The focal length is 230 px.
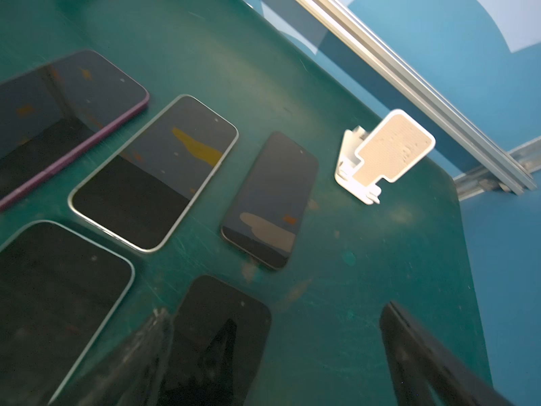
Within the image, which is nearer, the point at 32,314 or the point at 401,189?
the point at 32,314

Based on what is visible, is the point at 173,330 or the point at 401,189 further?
the point at 401,189

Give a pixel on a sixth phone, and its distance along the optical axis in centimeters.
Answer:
(220, 337), 17.0 centimeters

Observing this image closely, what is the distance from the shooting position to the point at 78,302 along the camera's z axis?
14.4 cm

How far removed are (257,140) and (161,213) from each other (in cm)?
13.5

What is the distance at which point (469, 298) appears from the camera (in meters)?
0.337

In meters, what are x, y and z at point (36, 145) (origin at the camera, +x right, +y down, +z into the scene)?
(-0.173, -0.040, 0.167)

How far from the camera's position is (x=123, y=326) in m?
0.154

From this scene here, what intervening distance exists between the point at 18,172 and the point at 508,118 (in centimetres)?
64.9

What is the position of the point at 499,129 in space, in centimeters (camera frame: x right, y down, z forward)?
(42.2, -12.6, 40.5)

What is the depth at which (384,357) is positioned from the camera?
0.233 m

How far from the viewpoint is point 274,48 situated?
1.207ft

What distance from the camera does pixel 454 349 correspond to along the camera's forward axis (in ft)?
0.926

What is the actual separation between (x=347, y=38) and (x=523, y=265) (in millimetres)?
426

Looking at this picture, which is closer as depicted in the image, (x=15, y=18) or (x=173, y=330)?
(x=173, y=330)

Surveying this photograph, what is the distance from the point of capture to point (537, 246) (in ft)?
1.147

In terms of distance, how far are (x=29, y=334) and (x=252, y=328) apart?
0.427 feet

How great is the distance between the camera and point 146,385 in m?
0.084
